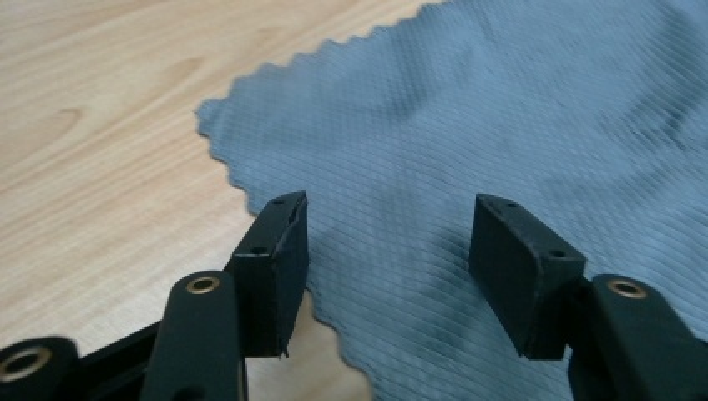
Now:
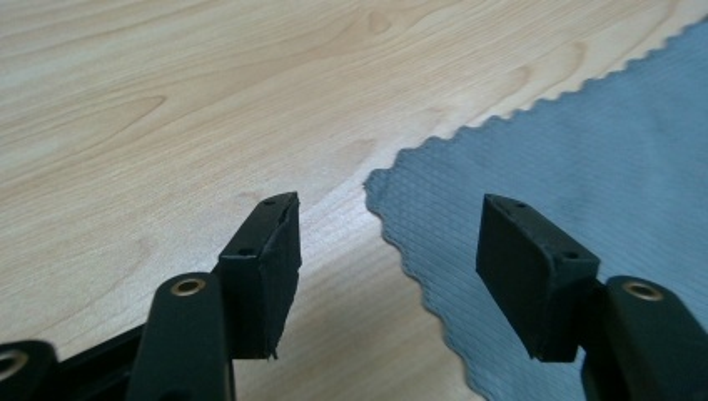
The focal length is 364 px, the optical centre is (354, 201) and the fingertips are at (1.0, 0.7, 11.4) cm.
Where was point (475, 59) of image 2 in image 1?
out of view
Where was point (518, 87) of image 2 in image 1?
[348, 6]
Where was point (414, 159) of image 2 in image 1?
[249, 88]
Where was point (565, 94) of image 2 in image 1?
[401, 21]
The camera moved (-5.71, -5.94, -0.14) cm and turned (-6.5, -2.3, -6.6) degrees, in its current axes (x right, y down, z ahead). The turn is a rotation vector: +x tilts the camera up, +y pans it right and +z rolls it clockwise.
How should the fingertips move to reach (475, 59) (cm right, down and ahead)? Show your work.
Match in image 1: out of view, so can't triangulate
Depth by eye ≈ 16.9 cm
Right of the camera = (x − centre x) × depth ÷ focal length = (475 − 354) × 16.9 ÷ 364 = 5.6 cm
Down from the camera = (y − centre y) × depth ÷ focal length = (59 − 201) × 16.9 ÷ 364 = -6.6 cm
From the fingertips = (right, down, depth) − fingertips = (5.6, -6.6, 16.9) − (1.0, 0.7, 11.4) = (4.6, -7.3, 5.5) cm
Between the fingers? no
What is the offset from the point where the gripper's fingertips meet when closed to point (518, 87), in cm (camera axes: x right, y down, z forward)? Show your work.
Match in image 1: (348, 6)
Lens distortion: small
Without the rotation = (348, 6) rotated by (6.5, 2.3, 6.6) degrees = (389, -50)
Shift in y = -50 − 87 = -137 px
Pixels from centre = -50 − 201 = -251 px
Depth = (focal length × move down − pixels from centre × move ahead) ÷ shift = (364 × (-5.94) − (-251) × (-0.14)) ÷ (-137) = (-2162.16 − 35.14) ÷ (-137) = -2197.3 ÷ (-137) = 16.0 cm
Right of the camera = (x − centre x) × depth ÷ focal length = (518 − 354) × 16.0 ÷ 364 = 7.2 cm
Down from the camera = (y − centre y) × depth ÷ focal length = (87 − 201) × 16.0 ÷ 364 = -5.0 cm
From the fingertips = (right, down, depth) − fingertips = (7.2, -5.0, 16.0) − (1.0, 0.7, 11.4) = (6.2, -5.7, 4.6) cm
Between the fingers? no
